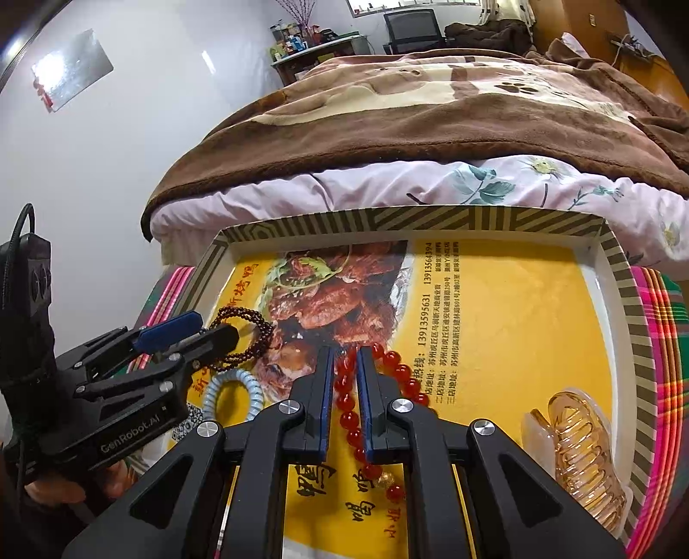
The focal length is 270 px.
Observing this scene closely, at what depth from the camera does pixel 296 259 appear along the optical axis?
0.729 feet

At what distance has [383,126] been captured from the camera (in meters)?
0.44

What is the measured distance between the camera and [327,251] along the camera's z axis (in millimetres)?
216

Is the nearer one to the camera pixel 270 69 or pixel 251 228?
pixel 251 228

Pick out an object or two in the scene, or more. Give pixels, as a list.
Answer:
- red bead bracelet (349,400)
- tray (620,275)

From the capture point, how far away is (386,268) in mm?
186

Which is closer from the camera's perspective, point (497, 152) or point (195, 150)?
point (497, 152)

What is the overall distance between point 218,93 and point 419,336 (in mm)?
1904

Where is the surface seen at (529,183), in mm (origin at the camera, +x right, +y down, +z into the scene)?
(241, -135, 256)

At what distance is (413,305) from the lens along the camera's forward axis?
16.1cm

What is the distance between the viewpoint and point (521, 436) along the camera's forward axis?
0.10m

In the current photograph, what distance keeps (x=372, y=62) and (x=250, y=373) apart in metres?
1.55

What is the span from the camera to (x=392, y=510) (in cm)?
9.7

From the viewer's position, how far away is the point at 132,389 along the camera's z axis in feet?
0.30

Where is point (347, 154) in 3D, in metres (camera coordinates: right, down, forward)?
(0.010, -0.219, 0.391)

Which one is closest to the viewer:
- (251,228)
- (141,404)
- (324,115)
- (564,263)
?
(141,404)

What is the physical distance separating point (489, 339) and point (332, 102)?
0.69m
